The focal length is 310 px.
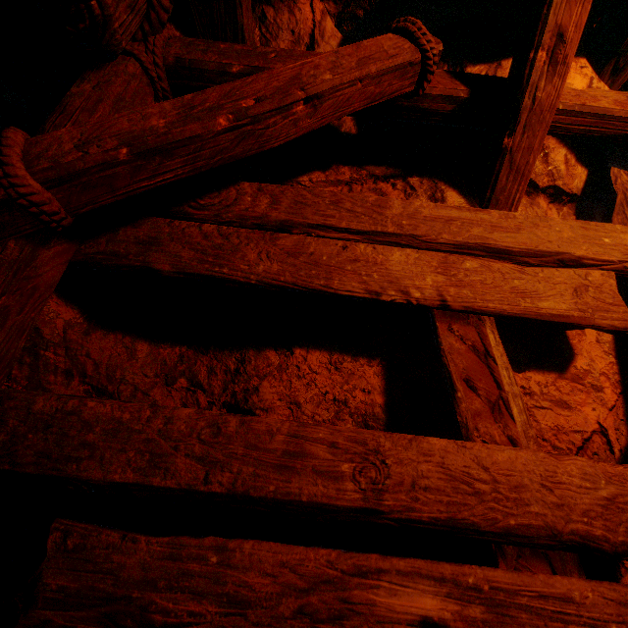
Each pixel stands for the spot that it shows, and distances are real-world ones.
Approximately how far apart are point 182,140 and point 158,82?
786 millimetres

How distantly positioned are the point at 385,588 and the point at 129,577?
0.63 meters

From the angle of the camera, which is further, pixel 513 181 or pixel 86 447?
pixel 513 181

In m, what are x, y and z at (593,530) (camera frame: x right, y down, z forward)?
(0.76, 0.59, 0.86)

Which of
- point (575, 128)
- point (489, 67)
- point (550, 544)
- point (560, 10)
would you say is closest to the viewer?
point (550, 544)

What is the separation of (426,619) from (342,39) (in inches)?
103

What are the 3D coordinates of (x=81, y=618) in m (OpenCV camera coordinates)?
(-0.54, 0.71, 0.73)

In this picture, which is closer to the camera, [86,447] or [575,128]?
[86,447]

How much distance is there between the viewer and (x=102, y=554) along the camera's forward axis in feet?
2.57

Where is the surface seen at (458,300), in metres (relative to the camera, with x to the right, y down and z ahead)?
(0.54, -0.05, 1.17)

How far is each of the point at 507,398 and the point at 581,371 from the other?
0.52 m

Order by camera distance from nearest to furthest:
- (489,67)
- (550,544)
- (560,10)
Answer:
1. (550,544)
2. (560,10)
3. (489,67)

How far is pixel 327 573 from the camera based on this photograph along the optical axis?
79cm

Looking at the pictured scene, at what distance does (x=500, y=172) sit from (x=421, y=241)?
21.8 inches

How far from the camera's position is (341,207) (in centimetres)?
133

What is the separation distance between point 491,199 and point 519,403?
0.94 metres

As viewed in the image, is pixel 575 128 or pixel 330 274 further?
pixel 575 128

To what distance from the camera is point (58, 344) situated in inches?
49.4

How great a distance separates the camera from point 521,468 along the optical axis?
0.92m

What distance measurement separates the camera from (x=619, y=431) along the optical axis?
1.27m

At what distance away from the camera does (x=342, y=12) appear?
175 cm

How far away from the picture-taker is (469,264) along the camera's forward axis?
1.23 metres

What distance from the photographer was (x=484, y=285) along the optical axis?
120cm
